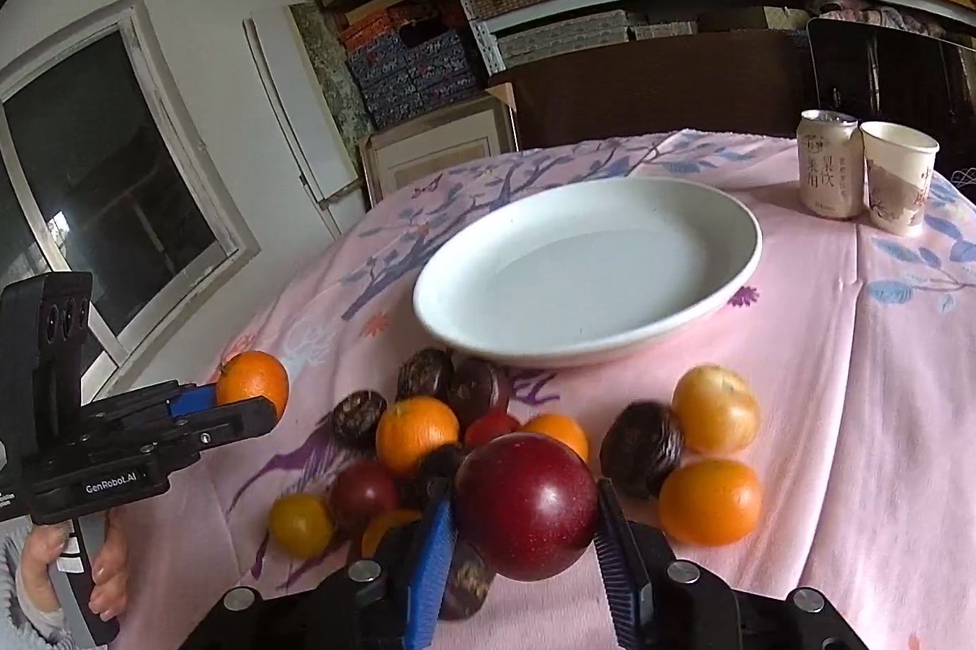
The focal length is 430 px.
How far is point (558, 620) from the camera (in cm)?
15.5
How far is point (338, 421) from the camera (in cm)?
26.2
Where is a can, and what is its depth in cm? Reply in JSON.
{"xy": [829, 163], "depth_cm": 25.9}
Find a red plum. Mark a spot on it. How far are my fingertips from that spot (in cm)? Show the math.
Where the fingertips would meet: at (529, 501), depth ≈ 12.9 cm
Red plum: at (527, 507), depth ≈ 9.7 cm
Ahead = object depth - fingertip depth = 9.7 - 12.9 = -3.2 cm
Right of the fingertips ≈ -0.1 cm
Down from the fingertips ≈ -0.7 cm
Distance = √(ahead² + right² + down²) = √((-3.2)² + (-0.1)² + (-0.7)²) = 3.3 cm
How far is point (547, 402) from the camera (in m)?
0.246
